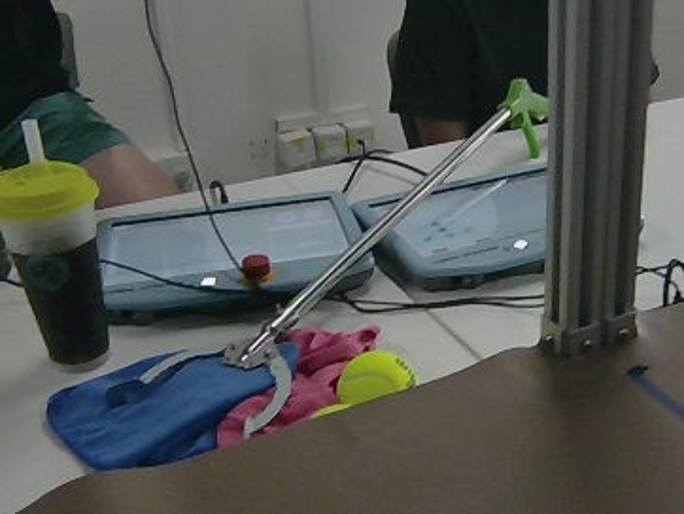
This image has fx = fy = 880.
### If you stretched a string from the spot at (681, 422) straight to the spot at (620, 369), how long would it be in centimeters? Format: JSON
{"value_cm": 6.5}

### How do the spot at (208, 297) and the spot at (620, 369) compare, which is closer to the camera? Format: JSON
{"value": "spot at (620, 369)"}

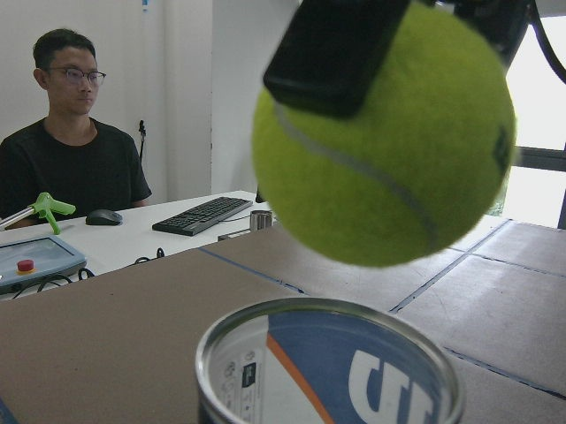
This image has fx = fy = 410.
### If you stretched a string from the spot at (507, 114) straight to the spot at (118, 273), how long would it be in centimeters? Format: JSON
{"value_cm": 65.7}

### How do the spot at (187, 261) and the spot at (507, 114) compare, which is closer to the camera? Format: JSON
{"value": "spot at (507, 114)"}

